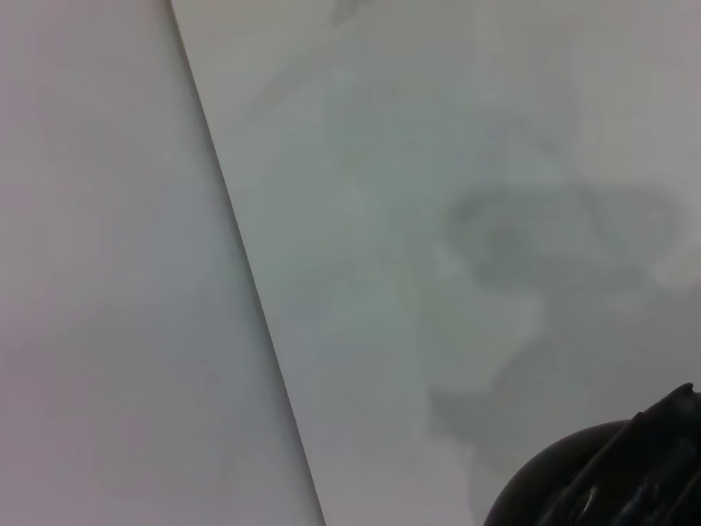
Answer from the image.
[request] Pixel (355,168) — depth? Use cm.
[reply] 40.8
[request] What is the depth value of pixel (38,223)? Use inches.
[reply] 13.5
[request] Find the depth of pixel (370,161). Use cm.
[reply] 40.1
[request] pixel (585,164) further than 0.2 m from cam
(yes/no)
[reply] yes
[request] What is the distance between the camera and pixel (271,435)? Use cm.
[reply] 42.7
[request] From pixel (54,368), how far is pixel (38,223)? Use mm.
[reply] 76
